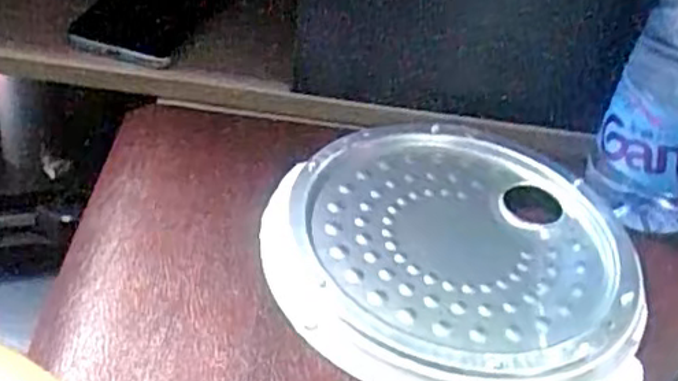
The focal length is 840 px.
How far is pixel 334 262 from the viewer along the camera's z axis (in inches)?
17.25

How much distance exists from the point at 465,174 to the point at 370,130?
63mm

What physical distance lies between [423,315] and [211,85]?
224 millimetres

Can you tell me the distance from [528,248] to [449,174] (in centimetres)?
7.0

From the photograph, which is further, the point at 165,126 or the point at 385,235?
the point at 165,126

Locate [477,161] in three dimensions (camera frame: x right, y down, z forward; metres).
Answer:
(0.085, -0.018, 0.527)

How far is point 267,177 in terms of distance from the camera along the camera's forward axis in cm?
50.6

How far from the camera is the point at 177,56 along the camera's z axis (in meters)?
0.55

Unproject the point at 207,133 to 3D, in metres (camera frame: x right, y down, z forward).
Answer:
(-0.085, -0.037, 0.539)

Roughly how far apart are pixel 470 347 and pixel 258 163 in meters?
0.18

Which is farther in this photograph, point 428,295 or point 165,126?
point 165,126

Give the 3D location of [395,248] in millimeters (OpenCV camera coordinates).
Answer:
(30, 31, 457)

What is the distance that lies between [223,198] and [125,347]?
120 millimetres

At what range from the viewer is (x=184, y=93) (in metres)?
0.55

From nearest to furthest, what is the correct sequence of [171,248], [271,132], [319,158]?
1. [171,248]
2. [319,158]
3. [271,132]

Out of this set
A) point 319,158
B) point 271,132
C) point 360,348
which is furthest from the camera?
point 271,132

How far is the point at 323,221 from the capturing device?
460mm

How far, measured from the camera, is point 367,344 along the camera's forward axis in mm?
406

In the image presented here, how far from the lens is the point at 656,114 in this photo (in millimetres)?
474

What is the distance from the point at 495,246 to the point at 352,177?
89mm

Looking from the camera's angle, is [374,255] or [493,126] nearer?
[374,255]

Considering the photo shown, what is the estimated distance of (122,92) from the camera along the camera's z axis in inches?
21.93

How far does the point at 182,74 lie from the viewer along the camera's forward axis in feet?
1.81
